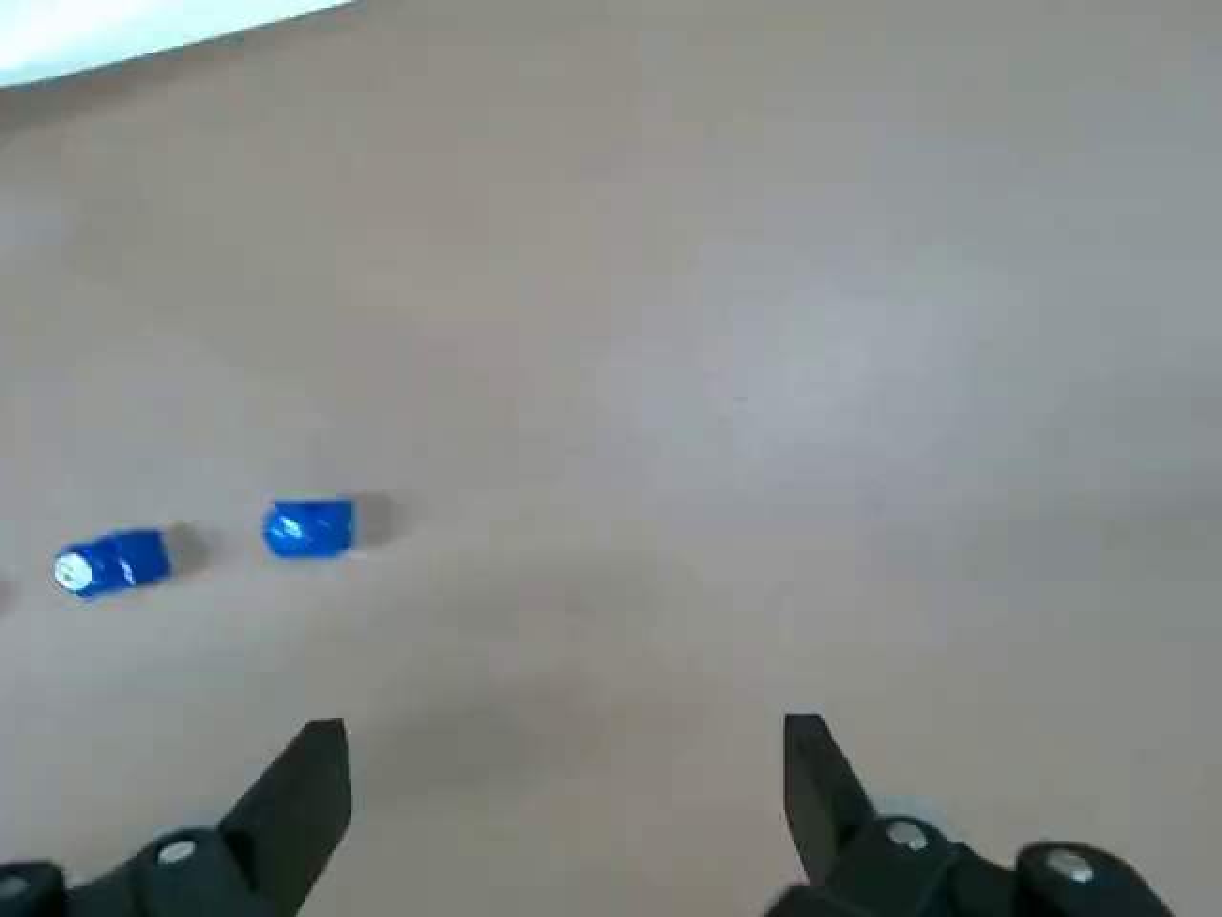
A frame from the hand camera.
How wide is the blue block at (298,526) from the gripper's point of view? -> approximately 1.2 inches
